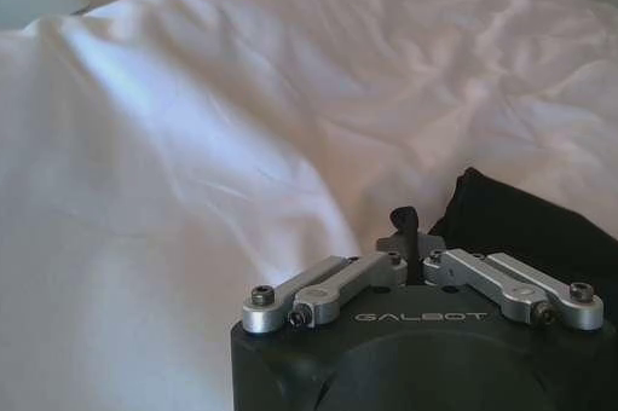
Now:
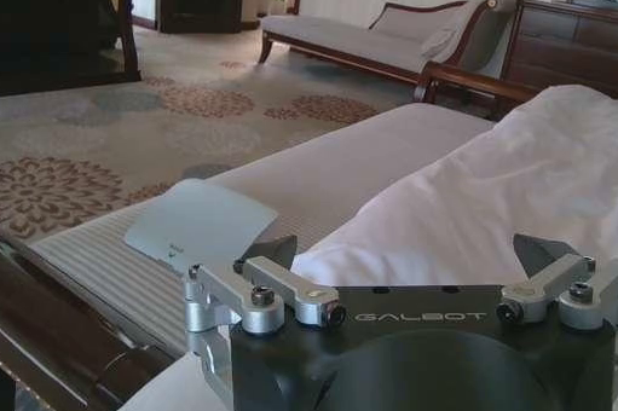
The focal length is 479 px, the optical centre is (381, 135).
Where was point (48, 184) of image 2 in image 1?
out of view
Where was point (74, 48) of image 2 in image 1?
out of view
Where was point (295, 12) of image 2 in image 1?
out of view
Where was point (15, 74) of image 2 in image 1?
out of view
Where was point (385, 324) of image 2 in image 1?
on the gripper
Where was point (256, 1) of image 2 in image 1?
out of view
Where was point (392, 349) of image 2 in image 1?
on the gripper
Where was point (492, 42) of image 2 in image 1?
out of view
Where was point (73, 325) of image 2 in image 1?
out of view
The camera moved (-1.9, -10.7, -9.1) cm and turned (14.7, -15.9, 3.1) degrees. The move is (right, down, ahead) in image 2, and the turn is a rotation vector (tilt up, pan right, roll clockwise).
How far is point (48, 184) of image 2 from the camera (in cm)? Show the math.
Same point in image 1: out of view, so can't triangulate
Depth by eye ≈ 164.0 cm
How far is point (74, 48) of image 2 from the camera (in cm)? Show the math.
Same point in image 1: out of view, so can't triangulate
Depth by eye ≈ 278.5 cm
